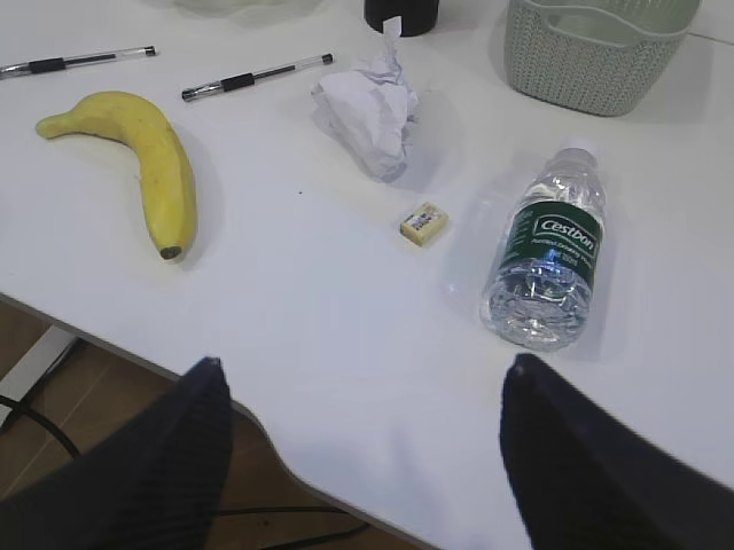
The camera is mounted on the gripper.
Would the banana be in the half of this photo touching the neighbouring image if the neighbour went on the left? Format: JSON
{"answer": "yes"}
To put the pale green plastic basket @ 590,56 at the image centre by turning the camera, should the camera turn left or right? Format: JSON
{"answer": "right"}
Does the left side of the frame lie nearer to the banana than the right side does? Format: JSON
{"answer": "yes"}
